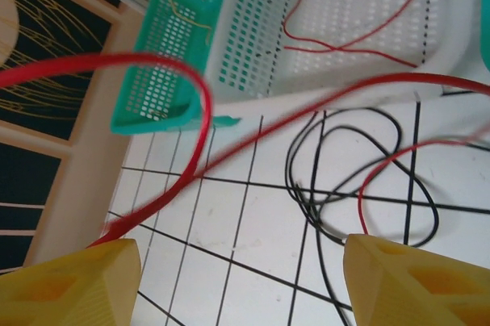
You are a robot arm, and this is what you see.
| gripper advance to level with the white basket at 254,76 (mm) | 335 |
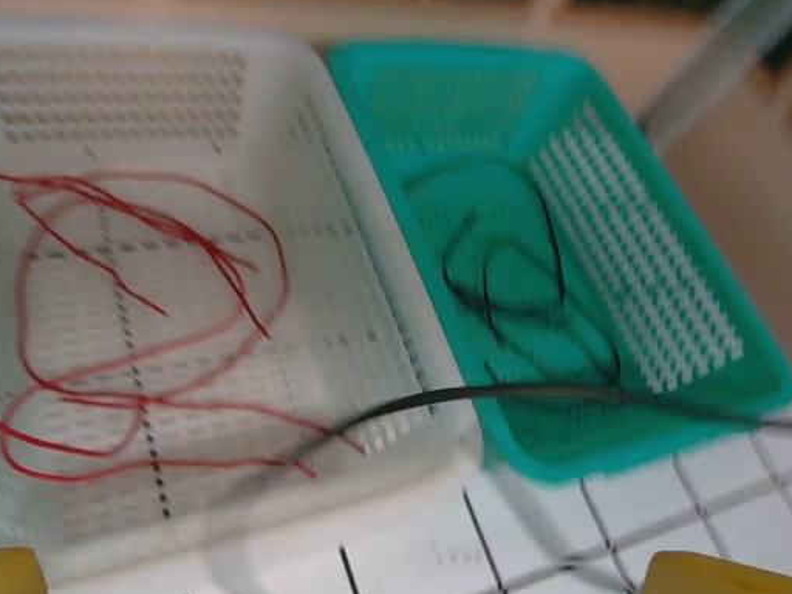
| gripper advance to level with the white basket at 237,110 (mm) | 427 |
